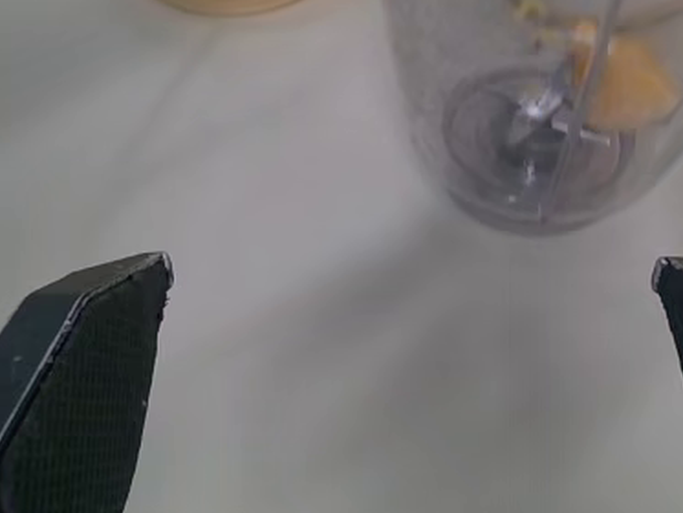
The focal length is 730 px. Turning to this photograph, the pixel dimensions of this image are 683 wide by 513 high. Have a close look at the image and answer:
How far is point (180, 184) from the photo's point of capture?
293 mm

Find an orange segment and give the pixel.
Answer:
(623,79)

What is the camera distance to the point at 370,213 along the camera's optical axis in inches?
10.93

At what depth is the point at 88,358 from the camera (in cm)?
7.3

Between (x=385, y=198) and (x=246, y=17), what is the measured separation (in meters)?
0.128

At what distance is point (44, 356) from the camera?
2.64 inches

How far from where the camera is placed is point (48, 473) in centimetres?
6.4

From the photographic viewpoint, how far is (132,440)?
85 millimetres

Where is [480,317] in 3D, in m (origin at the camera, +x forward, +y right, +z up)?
(0.249, 0.048, -0.021)

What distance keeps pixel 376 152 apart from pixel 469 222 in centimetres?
5.0

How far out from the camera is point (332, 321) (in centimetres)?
25.5

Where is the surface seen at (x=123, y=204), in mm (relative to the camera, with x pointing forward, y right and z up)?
(291, -88, 21)

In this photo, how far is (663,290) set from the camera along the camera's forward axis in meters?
0.100

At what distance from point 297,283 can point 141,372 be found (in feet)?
0.580
